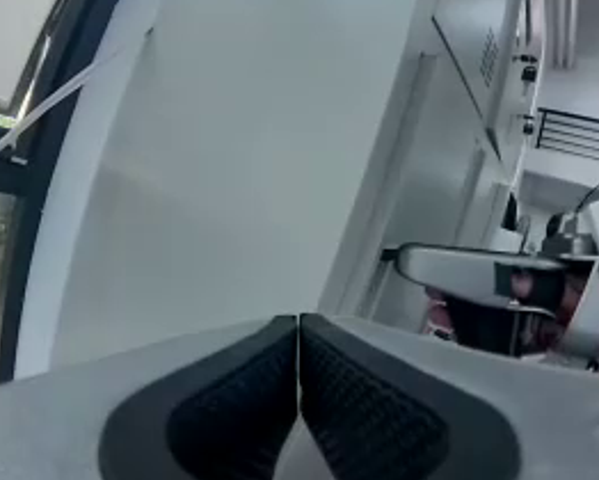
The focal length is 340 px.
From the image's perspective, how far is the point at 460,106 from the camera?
332 mm

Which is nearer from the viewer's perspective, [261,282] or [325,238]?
[325,238]

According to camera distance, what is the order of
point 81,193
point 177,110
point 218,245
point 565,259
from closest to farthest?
point 565,259 < point 218,245 < point 177,110 < point 81,193

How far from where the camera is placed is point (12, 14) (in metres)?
0.53

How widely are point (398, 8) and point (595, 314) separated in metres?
0.24

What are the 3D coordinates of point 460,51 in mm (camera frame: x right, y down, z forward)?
(161, -178, 284)

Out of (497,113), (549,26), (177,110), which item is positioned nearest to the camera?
(177,110)

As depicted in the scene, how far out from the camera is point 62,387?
0.07m

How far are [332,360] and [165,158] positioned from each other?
1.089 ft

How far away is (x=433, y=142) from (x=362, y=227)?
12.1 cm

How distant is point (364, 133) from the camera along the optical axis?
21.7 cm

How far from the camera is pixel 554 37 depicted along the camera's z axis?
4.19 metres

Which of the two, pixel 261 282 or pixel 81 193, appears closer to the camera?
pixel 261 282

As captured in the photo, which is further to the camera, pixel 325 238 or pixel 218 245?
pixel 218 245

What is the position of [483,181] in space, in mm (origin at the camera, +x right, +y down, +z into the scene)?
(300, -84, 519)

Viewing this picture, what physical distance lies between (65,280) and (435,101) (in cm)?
60.5

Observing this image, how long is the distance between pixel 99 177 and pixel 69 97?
27.8cm

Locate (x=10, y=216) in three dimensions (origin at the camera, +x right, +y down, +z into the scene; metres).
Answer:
(-0.649, -0.018, 0.656)

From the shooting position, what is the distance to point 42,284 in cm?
61.3

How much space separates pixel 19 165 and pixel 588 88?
6.99 meters

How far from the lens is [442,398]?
69 millimetres

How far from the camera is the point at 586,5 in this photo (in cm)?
371.1

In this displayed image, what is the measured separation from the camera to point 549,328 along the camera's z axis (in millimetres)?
214
